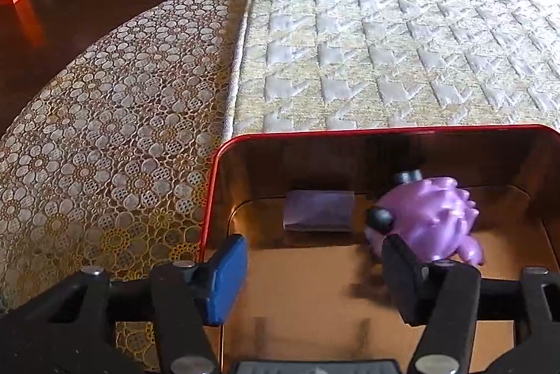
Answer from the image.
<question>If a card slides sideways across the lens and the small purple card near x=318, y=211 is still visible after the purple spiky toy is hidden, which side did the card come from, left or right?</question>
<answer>right</answer>
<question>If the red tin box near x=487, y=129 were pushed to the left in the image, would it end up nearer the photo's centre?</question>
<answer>yes</answer>
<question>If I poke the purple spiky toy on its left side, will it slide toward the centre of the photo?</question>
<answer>no</answer>
